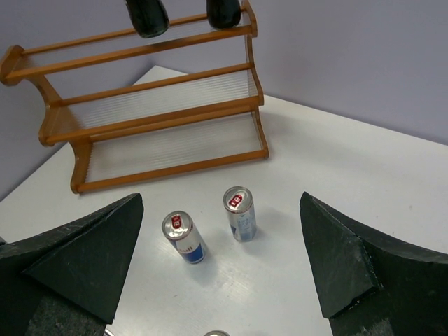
| the can at pixel (179, 229) side relative to gripper (left/right) | Left |
| remaining TCP advance to the can at pixel (179, 229) | 13.0 centimeters |
